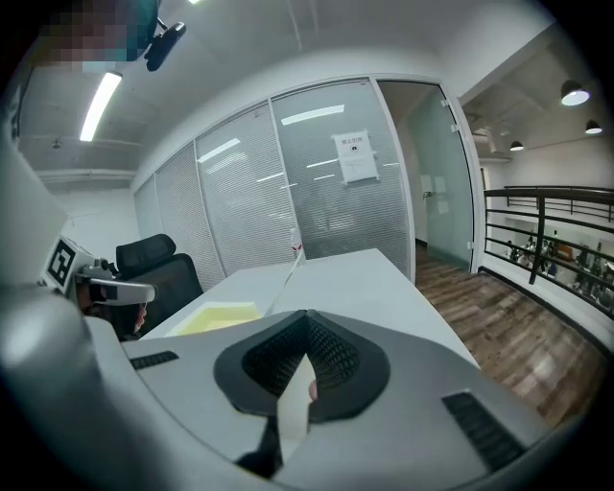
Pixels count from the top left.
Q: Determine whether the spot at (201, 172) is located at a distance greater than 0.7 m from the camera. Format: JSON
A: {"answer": true}
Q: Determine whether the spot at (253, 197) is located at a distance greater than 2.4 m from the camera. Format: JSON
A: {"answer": false}
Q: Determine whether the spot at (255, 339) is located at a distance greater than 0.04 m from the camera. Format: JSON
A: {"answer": true}
